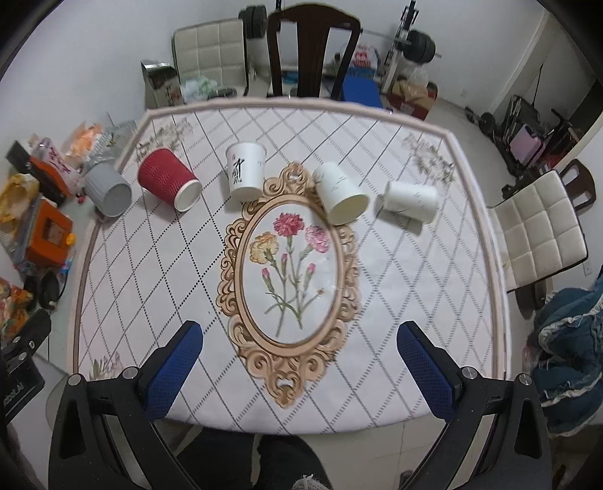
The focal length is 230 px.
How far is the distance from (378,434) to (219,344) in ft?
3.311

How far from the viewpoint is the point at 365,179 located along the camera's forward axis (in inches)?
16.47

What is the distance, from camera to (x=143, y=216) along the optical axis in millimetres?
364

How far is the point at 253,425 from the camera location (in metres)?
0.264

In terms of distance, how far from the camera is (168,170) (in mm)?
318

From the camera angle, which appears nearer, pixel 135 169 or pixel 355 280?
pixel 355 280

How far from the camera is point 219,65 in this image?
86.9cm

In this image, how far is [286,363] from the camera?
0.301m

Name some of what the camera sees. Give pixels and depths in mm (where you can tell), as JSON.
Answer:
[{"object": "red ribbed paper cup", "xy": [169, 183], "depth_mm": 316}, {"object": "white chair", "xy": [539, 226]}, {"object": "grey ribbed mug", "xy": [107, 189], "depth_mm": 298}, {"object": "dark wooden chair", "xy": [309, 53]}, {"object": "table", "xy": [433, 302], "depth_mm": 344}]

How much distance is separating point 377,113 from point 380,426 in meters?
0.683

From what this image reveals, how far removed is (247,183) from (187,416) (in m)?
0.371

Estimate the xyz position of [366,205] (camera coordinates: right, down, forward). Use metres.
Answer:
(0.105, -0.080, 0.353)

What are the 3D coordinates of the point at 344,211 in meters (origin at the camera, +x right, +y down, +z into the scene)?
(0.068, -0.068, 0.346)

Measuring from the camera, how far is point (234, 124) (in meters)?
0.454

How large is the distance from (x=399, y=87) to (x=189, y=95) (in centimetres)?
165.5

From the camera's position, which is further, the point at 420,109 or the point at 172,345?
the point at 420,109

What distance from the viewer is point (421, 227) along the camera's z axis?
0.392m

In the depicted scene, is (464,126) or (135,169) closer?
(135,169)
